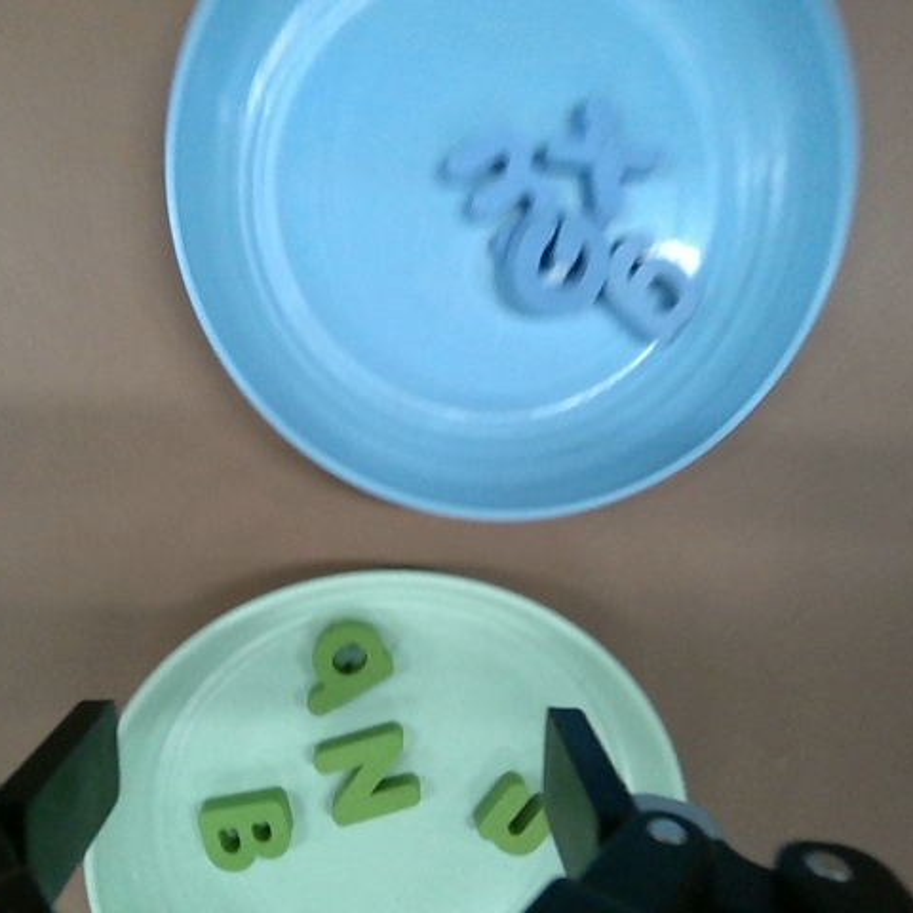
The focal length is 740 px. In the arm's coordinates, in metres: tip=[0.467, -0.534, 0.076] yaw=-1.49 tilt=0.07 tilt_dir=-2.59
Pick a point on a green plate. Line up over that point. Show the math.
Green plate: at (525, 657)
Where the gripper would land: (339, 631)
Offset right in the image ~ 0.059 m
Offset up in the image ~ -0.011 m
Image right, in the arm's axes = (cos(yaw), sin(yaw)) = (cos(-1.49), sin(-1.49)) = (0.081, -0.997)
Image up, in the arm's axes = (-sin(yaw), cos(yaw)) = (0.997, 0.081)
Move = offset right * image right + offset up * image up = 0.059 * (0.081, -0.997) + (-0.011) * (0.997, 0.081) = (-0.006, -0.060) m
Goal = tip + move = (0.467, -0.534) + (-0.006, -0.060) = (0.461, -0.594) m
Length of the move = sqrt((-0.006)**2 + (-0.060)**2) = 0.060 m
Lined up before moving (within 0.02 m)? 0.060 >= 0.02, so no
